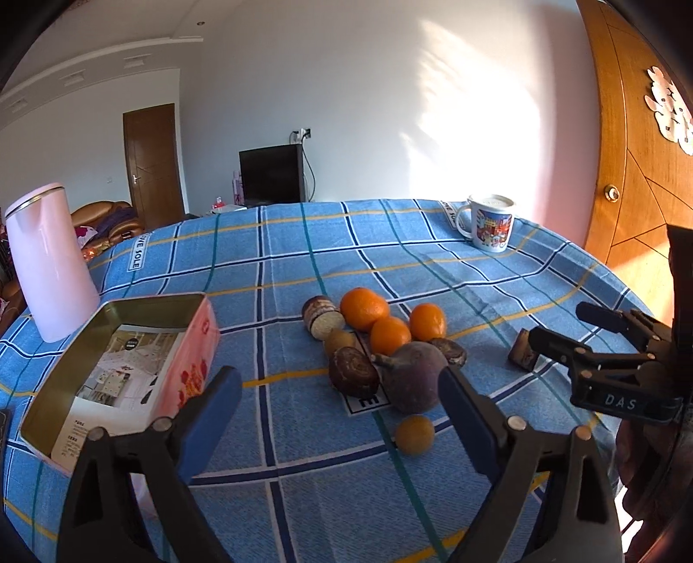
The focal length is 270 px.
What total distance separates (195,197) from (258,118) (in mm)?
2169

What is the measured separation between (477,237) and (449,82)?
3.189 ft

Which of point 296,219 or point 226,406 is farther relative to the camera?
point 296,219

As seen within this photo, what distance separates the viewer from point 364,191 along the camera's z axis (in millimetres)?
1448

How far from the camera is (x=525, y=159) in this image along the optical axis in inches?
31.21

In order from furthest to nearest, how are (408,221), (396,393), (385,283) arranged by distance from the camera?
1. (408,221)
2. (385,283)
3. (396,393)

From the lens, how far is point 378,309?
236mm

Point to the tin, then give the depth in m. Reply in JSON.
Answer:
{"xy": [117, 359], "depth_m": 0.202}

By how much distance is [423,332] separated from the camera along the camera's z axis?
0.743 ft

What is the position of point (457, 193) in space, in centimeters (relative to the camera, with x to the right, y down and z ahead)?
(55.7, -48.2, 108.9)

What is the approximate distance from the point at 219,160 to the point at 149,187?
169.0 cm

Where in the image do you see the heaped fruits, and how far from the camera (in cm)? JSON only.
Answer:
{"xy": [380, 341], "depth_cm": 20.9}

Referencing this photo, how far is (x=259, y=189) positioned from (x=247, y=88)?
1058 millimetres

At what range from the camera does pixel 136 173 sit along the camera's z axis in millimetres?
2784

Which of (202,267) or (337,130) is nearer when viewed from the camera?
(202,267)

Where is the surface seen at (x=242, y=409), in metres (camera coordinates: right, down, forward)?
(-0.071, 0.083, 0.174)

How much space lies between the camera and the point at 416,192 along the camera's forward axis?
48.62 inches

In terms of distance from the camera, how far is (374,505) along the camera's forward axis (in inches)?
4.53

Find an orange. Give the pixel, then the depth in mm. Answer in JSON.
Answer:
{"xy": [364, 308], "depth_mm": 235}

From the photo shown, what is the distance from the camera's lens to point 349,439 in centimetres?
15.5
